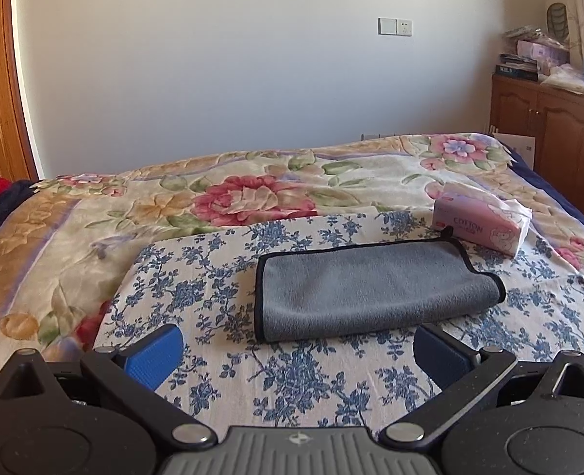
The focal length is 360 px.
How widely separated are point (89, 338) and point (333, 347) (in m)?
0.311

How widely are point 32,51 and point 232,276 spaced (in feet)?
5.841

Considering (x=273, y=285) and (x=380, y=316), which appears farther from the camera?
(x=273, y=285)

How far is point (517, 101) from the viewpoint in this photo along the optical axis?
1.427 metres

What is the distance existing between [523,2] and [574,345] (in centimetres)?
199.6

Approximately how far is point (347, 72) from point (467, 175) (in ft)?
3.172

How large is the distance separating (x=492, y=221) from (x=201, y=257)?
440mm

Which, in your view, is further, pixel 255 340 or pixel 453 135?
pixel 453 135

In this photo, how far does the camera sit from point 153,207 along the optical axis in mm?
751

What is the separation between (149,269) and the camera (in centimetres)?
50.9

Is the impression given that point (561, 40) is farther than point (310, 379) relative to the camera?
Yes

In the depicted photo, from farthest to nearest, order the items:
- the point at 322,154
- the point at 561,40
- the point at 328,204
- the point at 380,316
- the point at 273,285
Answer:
the point at 561,40 → the point at 322,154 → the point at 328,204 → the point at 273,285 → the point at 380,316

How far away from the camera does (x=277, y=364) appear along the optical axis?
340 mm

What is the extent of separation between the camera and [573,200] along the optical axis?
1159 mm

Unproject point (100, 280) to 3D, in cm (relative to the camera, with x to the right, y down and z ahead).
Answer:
(-30.6, 6.8, 51.9)

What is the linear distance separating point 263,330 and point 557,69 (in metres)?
1.672

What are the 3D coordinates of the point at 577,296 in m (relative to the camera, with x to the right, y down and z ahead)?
(0.389, 0.080, 0.373)

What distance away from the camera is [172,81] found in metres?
1.502

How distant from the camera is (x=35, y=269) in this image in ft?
1.689

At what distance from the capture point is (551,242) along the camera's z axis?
0.535 m

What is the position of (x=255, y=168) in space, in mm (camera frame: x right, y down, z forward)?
(-92, -174, 897)

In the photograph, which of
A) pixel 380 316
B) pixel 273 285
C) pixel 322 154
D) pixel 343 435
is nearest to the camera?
pixel 343 435

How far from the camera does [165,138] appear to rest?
1.630 m
